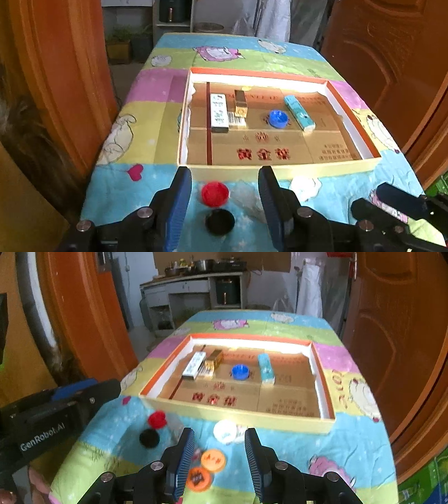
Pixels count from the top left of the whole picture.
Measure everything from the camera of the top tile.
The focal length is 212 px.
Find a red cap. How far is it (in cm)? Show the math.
Pixel: (215, 193)
Edges: (200, 194), (229, 194)
Apparent size = 229 − 200 = 29 px
Physical size ≈ 3.1 cm
Distance from the camera = focal length × physical size ÷ apparent size = 212 × 3.1 ÷ 29 = 22.7 cm
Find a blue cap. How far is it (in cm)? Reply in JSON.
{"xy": [278, 118], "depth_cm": 32.4}
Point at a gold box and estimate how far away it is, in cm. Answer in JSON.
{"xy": [240, 104], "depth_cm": 32.6}
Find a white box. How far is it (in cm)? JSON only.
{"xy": [219, 111], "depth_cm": 31.9}
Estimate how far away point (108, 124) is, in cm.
27.6
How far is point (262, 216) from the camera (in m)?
0.215
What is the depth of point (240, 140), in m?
0.299
